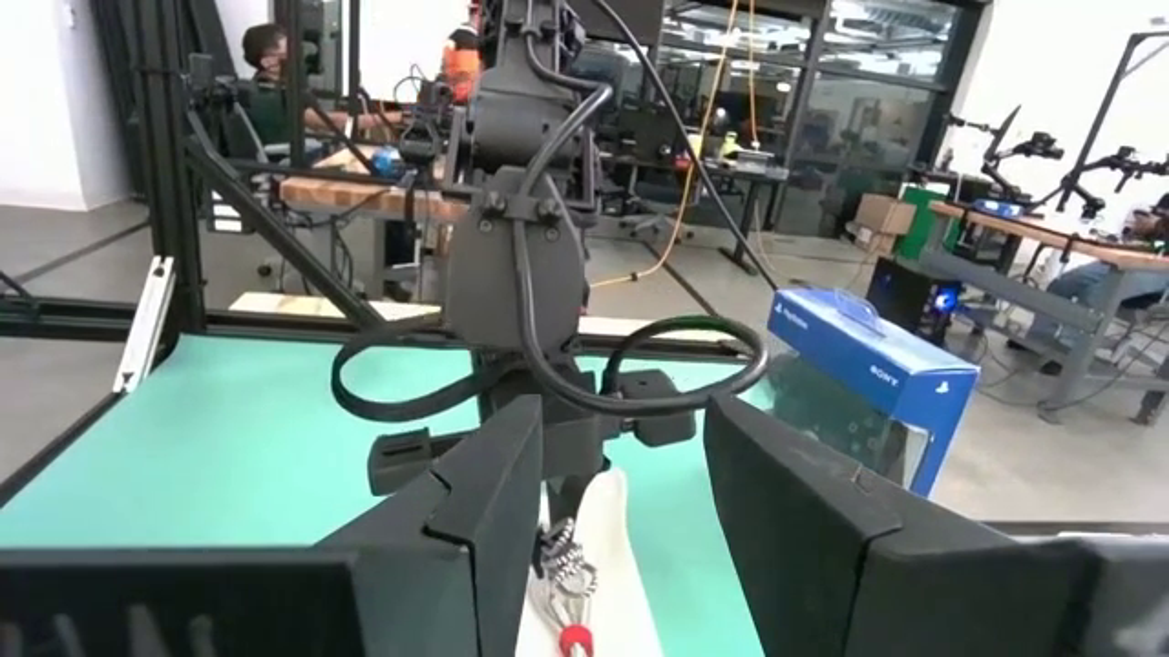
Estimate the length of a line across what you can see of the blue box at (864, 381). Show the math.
True size ≈ 17.4 cm
Opposite edges: (770, 326), (953, 433)
Apparent size = √((953 − 770)² + (433 − 326)²) = 212 px
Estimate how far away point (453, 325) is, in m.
0.24
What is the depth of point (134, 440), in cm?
51.5
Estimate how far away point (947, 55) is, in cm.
481.7
